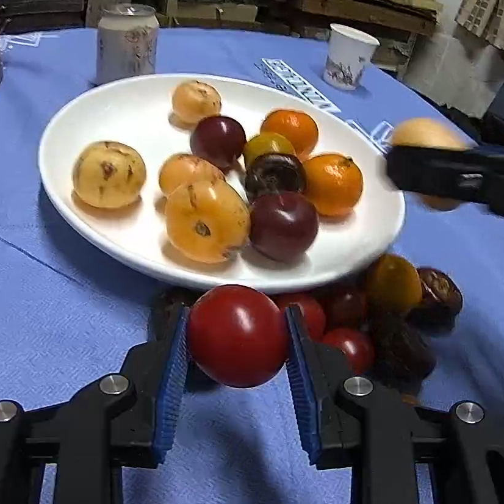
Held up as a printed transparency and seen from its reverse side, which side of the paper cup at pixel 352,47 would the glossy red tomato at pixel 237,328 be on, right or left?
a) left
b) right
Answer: b
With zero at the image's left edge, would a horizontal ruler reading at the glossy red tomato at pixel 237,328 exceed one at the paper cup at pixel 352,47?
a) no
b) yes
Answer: a
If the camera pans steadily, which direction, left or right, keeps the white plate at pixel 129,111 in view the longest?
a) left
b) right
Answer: a
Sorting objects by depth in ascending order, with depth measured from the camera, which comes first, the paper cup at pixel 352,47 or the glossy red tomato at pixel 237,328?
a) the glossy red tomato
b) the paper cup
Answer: a
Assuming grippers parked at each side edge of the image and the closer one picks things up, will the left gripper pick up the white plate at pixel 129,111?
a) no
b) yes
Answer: b
